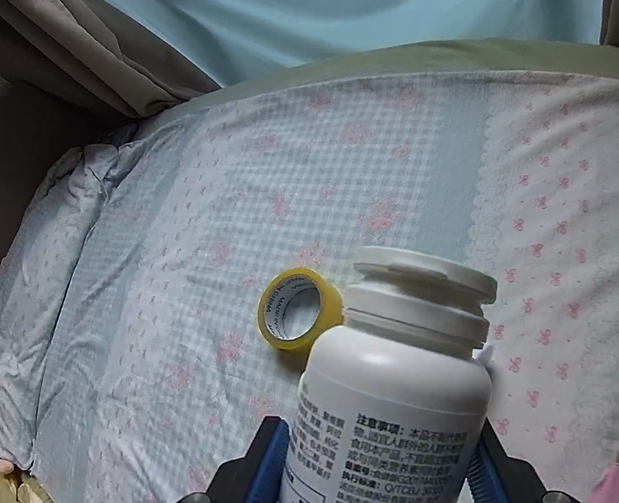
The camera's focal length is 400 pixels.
What depth would a depth sensor at the camera report for the white pill bottle at column 381, row 453?
1. 12.8 cm 2. 34.6 cm 3. 7.8 cm 4. 21.0 cm
-> 3
Tell me how much more distant the point at column 573, row 29 is than the point at column 346, row 500.
1. 46.5 cm 2. 33.1 cm
-> 1
Camera-to-yellow tape roll at column 293, row 316 range?
1. 27.5 cm 2. 45.4 cm
-> 2
